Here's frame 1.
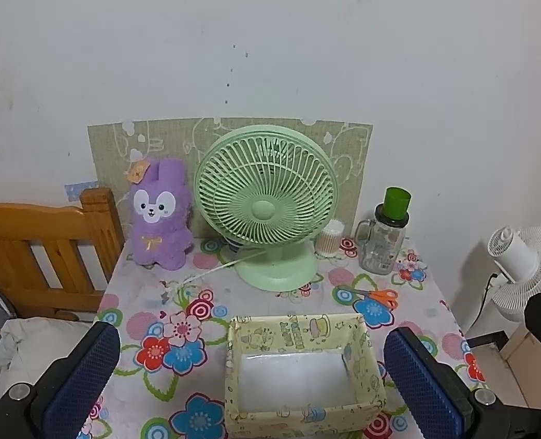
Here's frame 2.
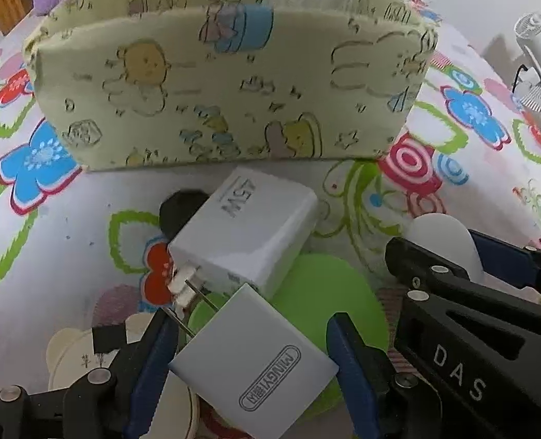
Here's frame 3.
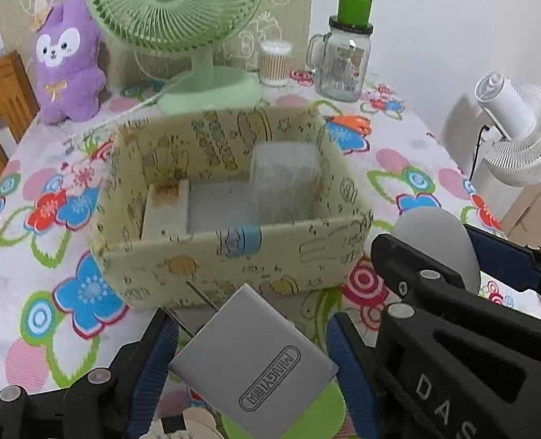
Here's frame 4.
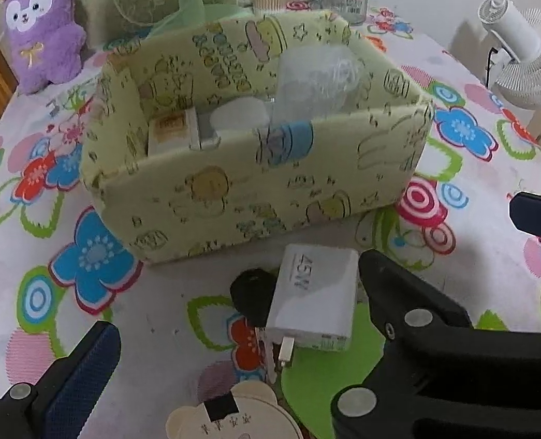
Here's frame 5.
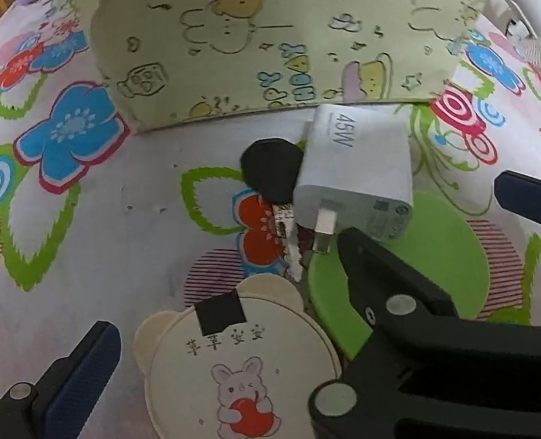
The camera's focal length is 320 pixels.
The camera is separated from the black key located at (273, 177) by 14.9 cm.
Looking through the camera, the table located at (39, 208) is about 13.9 cm away.
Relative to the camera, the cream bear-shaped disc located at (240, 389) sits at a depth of 10.2 cm.
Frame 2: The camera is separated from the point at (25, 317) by 12.9 cm.
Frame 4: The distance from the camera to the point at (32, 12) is 28.6 cm.
